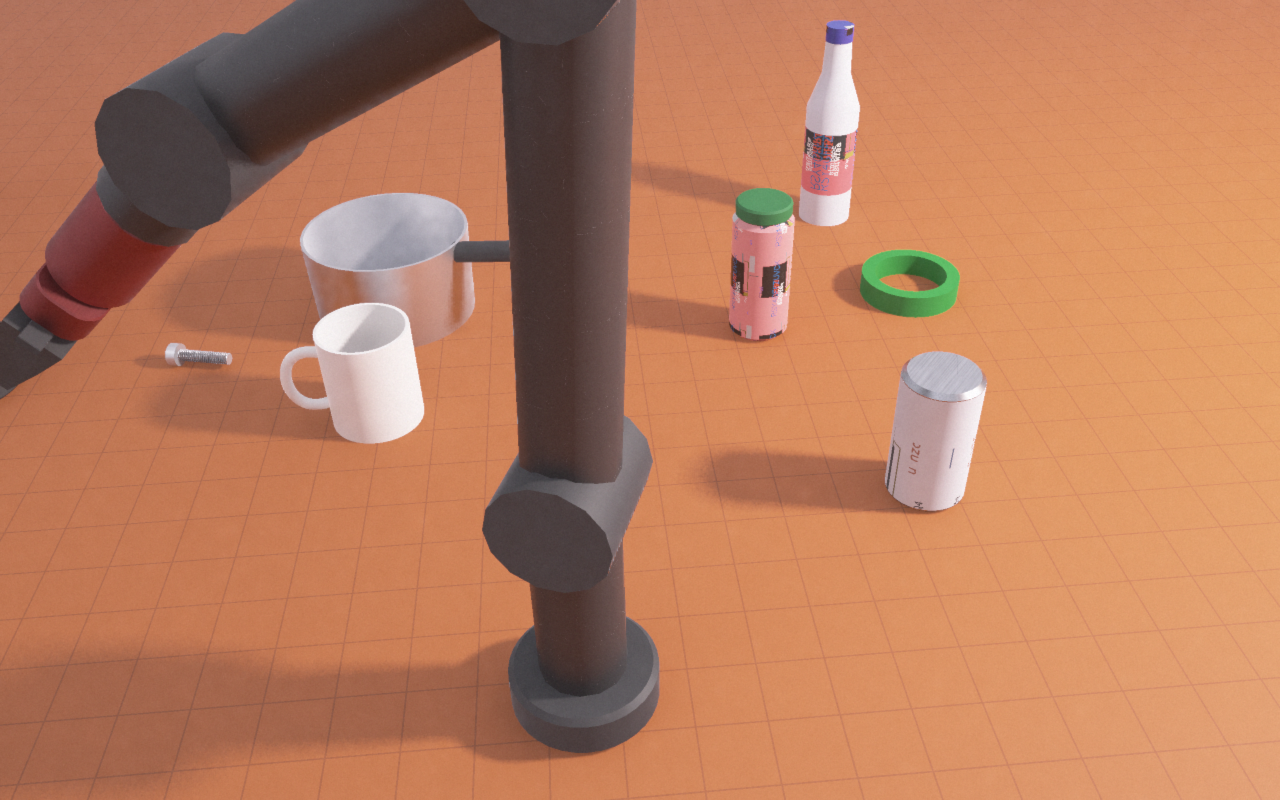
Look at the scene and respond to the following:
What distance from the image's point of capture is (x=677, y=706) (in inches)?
30.03

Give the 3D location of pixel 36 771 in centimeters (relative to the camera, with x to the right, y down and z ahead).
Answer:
(-40.2, 24.8, 73.1)

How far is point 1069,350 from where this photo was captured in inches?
43.26

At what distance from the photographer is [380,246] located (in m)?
1.228

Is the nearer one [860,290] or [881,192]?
[860,290]

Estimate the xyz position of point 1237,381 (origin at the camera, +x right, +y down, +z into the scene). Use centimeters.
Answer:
(57.3, -1.8, 105.2)

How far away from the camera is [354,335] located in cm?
102.3

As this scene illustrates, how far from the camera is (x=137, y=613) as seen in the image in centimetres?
84.2

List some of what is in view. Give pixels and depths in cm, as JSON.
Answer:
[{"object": "mug", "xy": [363, 380], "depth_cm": 96.0}, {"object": "bottle", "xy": [830, 133], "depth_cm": 124.8}]

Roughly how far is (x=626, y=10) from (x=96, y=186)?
0.338m

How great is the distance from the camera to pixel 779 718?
75.3cm

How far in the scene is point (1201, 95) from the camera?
161.7cm

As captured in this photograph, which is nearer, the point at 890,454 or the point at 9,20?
the point at 890,454

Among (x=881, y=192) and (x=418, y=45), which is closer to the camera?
(x=418, y=45)

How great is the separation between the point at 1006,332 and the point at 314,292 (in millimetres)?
712

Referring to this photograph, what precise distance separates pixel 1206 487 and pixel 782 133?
804 millimetres

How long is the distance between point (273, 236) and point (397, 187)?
7.10 inches

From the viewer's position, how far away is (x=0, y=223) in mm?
1366
